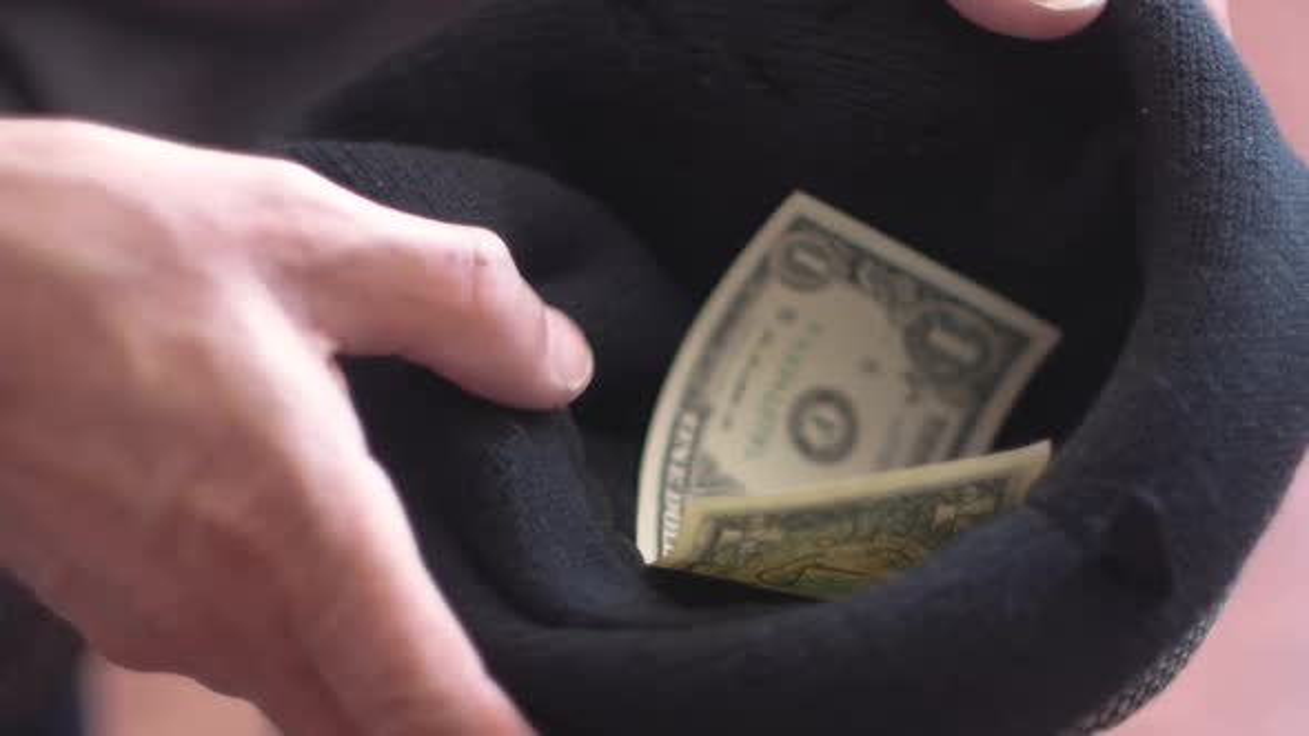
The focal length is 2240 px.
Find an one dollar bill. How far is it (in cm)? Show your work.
Location: (828, 371)
Edge pixels: (646, 446), (1006, 300)
Size in pixels = √((1006 − 646)² + (446 − 300)²) = 388 px
Real size ≈ 8.3 cm
Distance = focal length × real size ÷ size in pixels = 2240 × 8.3 ÷ 388 = 47.9 cm
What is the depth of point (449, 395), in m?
0.420
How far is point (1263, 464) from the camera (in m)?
0.380
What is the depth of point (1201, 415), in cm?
37.4
